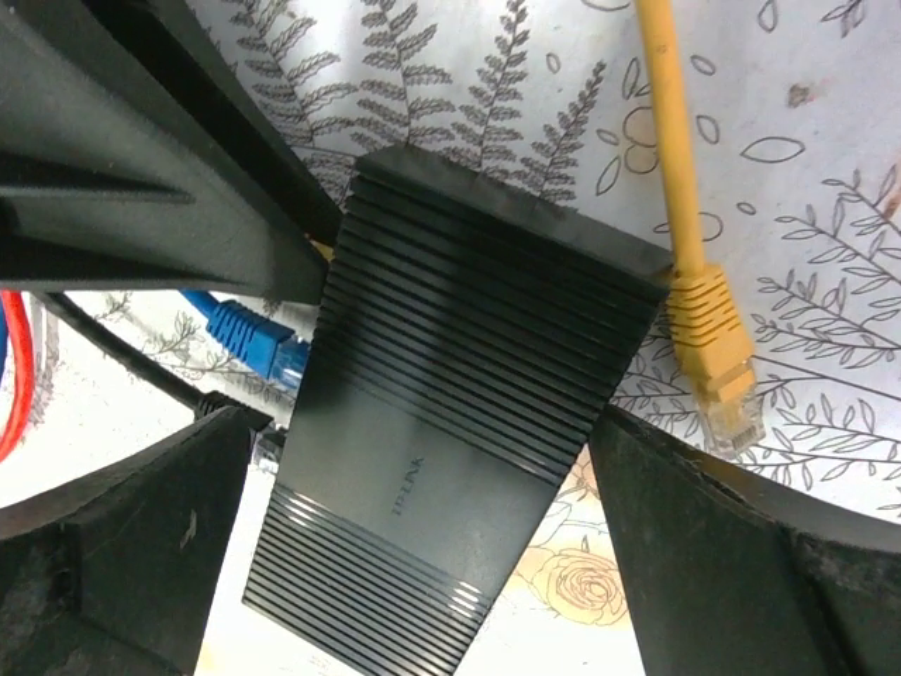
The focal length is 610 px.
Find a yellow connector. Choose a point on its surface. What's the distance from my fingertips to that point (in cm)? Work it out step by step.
Where the fingertips would meet: pixel (419, 420), depth ~ 14.9 cm
Yellow connector: pixel (713, 344), depth ~ 12.5 cm
Forward = object depth - fingertip depth = 12.5 - 14.9 = -2.4 cm
Right of the fingertips ~ 6.1 cm
Down from the fingertips ~ -1.8 cm
Total distance = sqrt(forward**2 + right**2 + down**2) = sqrt((-2.4)**2 + 6.1**2 + (-1.8)**2) = 6.8 cm
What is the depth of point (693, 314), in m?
0.12
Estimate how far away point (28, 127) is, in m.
0.12
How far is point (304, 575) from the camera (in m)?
0.17
